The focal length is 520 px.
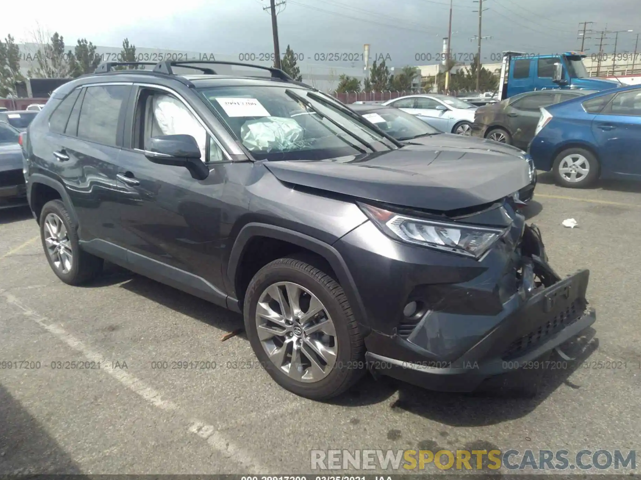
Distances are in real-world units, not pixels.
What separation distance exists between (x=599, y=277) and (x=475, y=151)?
177 centimetres

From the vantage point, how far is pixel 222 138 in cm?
318

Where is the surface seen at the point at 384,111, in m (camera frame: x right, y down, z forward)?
(1.00, -2.01, 8.11)

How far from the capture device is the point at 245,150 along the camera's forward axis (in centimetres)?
313

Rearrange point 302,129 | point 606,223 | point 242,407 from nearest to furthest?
point 242,407 < point 302,129 < point 606,223

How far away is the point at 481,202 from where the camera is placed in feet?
8.44

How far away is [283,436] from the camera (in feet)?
8.66

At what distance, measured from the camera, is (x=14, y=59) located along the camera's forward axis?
141ft

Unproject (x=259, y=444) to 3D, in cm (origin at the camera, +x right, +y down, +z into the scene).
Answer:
(-30, 103, 259)

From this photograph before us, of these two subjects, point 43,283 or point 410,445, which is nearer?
point 410,445

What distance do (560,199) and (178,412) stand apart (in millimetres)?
6623

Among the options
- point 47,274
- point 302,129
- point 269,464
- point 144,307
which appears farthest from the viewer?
point 47,274

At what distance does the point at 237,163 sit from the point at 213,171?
17 centimetres

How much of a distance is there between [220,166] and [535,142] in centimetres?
681

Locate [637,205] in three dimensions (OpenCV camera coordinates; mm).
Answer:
(4329, -478, 7058)

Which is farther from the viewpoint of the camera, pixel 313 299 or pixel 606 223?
pixel 606 223

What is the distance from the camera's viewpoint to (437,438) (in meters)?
2.59

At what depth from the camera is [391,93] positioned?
139 ft

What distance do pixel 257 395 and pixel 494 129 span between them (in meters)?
9.13

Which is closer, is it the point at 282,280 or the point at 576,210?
the point at 282,280

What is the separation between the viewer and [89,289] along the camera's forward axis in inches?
187

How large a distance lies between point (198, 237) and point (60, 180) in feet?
6.33

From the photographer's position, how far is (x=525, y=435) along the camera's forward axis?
8.41ft
